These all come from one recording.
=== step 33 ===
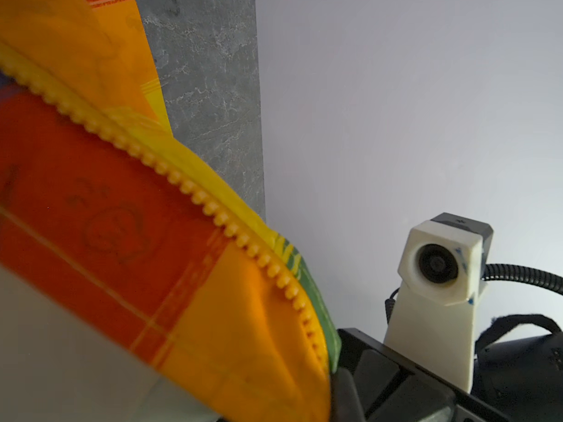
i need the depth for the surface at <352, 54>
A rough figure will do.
51 centimeters.
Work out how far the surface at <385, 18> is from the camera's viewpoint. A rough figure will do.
49 centimeters.
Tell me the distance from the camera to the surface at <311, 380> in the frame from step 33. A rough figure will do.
7 centimeters.
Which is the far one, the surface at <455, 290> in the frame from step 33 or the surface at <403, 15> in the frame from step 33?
The surface at <403, 15> in the frame from step 33.
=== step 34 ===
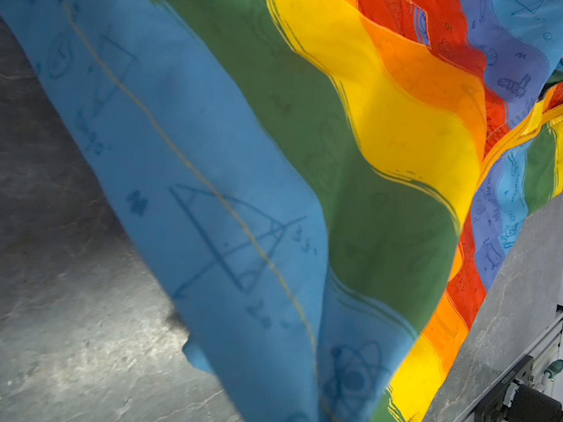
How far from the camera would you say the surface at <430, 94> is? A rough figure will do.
15 centimeters.
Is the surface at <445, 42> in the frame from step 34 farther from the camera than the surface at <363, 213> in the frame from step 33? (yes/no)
No.
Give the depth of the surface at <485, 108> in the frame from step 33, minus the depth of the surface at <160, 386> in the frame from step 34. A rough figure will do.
33 centimeters.
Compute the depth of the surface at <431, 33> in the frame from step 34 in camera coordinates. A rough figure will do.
19 centimeters.
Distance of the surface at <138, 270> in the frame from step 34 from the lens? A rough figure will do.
14 centimeters.
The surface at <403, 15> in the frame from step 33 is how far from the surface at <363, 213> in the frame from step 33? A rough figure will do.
32 centimeters.
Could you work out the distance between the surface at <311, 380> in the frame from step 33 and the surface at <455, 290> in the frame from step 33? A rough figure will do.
8 centimeters.
